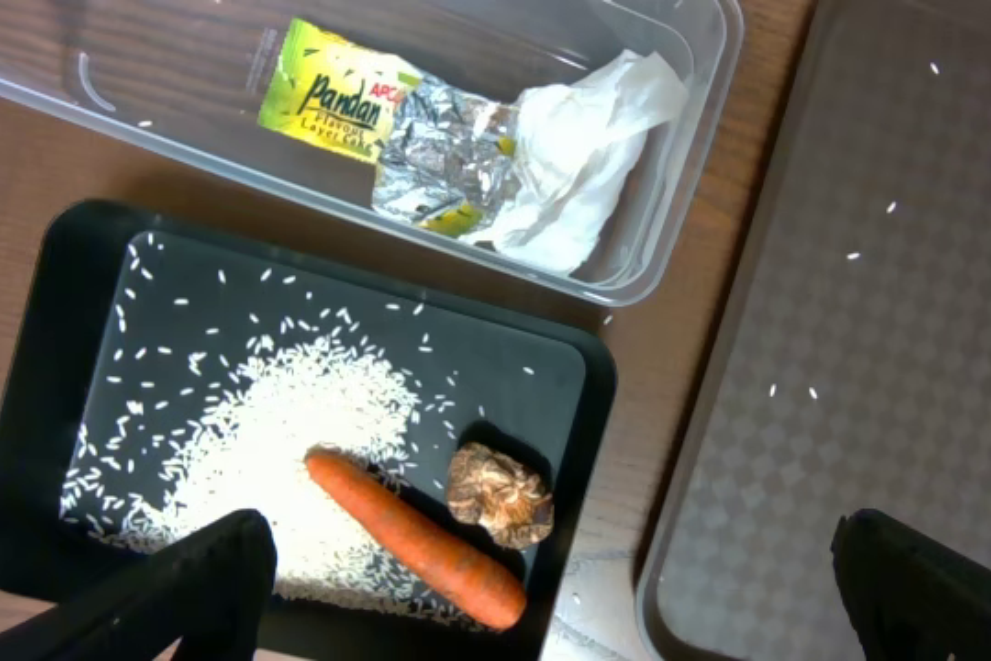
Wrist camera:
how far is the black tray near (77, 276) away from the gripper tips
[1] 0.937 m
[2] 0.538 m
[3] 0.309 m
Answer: 3
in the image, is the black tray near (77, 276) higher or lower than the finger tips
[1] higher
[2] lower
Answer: 1
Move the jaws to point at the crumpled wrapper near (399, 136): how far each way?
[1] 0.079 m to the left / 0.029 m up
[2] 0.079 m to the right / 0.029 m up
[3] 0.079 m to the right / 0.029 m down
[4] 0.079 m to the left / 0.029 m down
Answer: 1
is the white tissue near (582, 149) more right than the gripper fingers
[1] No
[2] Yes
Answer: 2
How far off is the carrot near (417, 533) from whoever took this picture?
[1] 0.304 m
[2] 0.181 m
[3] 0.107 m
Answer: 1
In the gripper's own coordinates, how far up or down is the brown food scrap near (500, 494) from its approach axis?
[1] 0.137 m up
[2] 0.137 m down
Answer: 2
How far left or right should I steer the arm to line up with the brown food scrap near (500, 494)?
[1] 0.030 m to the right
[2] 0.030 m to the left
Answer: 2
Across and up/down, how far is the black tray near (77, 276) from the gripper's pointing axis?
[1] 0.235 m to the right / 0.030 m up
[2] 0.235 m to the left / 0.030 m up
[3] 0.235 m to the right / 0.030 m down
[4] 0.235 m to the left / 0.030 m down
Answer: 4
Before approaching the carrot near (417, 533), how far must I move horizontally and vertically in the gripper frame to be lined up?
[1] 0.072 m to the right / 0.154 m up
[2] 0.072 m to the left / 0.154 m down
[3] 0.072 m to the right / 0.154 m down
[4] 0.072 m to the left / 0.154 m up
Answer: 2
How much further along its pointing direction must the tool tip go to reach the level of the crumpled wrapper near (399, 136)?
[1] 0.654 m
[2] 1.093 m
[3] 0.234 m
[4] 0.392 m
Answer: 3
